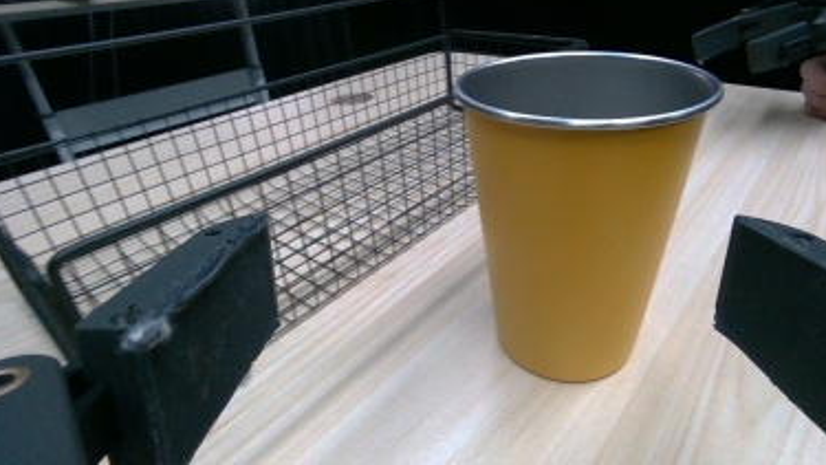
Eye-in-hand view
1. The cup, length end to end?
close to 0.122 metres
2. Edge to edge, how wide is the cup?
Somewhere near 0.068 metres.
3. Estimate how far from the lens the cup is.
I'd say 0.140 metres.
